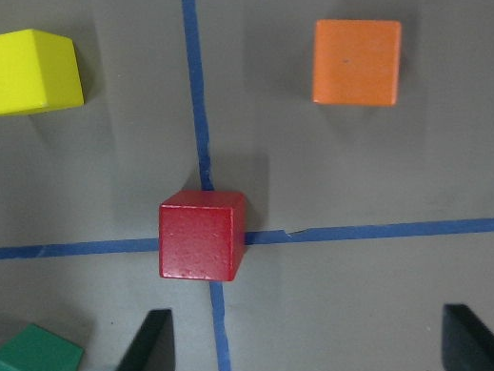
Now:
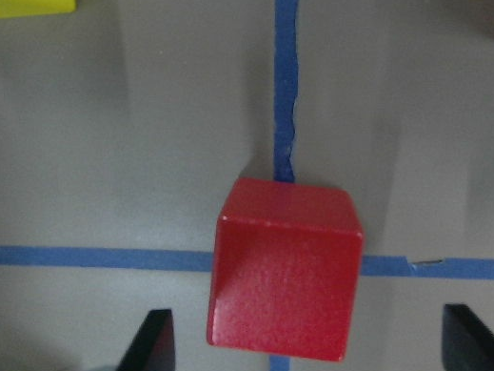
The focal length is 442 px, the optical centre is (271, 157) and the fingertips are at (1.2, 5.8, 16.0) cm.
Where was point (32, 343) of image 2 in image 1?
[66, 307]
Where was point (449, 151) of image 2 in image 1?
[298, 165]
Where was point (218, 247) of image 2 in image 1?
[161, 222]
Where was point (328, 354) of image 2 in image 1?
[226, 276]
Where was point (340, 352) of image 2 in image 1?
[233, 276]
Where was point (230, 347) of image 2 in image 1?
[173, 277]
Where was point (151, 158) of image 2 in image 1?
[131, 184]
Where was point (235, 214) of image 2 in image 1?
[169, 203]
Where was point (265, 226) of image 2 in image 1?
[182, 208]
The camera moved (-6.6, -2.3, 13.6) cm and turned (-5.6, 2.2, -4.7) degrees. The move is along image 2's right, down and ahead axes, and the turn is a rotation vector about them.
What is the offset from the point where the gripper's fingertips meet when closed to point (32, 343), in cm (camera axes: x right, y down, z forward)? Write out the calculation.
Same point in image 1: (66, 307)
Lens distortion: small
Corrected for the turn = (66, 307) rotated by (5.6, -2.2, 4.7) degrees = (41, 245)
Shift in y = 245 − 343 = -98 px
Pixels from centre = 245 − 157 = 88 px
Depth = (focal length × move down − pixels from centre × move ahead) / shift = (442 × (-2.3) − 88 × 13.6) / (-98) = (-1016.6 − 1196.8) / (-98) = -2213.4 / (-98) = 22.6 cm
Right of the camera = (x − centre x) × depth / focal length = (32 − 271) × 22.6 / 442 = -12.2 cm
Down from the camera = (y − centre y) × depth / focal length = (343 − 157) × 22.6 / 442 = 9.5 cm
Offset = (right, down, depth) − fingertips = (-12.2, 9.5, 22.6) − (1.2, 5.8, 16.0) = (-13.4, 3.7, 6.6) cm
Is that point where the fingertips would close? no
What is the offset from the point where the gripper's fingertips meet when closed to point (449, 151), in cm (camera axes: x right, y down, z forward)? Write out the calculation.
Same point in image 1: (298, 165)
Lens distortion: small
Corrected for the turn = (298, 165) rotated by (5.6, -2.2, 4.7) degrees = (282, 123)
Shift in x = 282 − 449 = -167 px
Pixels from centre = 282 − 271 = 11 px
Depth = (focal length × move right − pixels from centre × move ahead) / shift = (442 × (-6.6) − 11 × 13.6) / (-167) = (-2917.2 − 149.6) / (-167) = -3066.8 / (-167) = 18.4 cm
Right of the camera = (x − centre x) × depth / focal length = (449 − 271) × 18.4 / 442 = 7.4 cm
Down from the camera = (y − centre y) × depth / focal length = (151 − 157) × 18.4 / 442 = -0.2 cm
Offset = (right, down, depth) − fingertips = (7.4, -0.2, 18.4) − (1.2, 5.8, 16.0) = (6.2, -6.0, 2.4) cm
Is that point where the fingertips would close? no
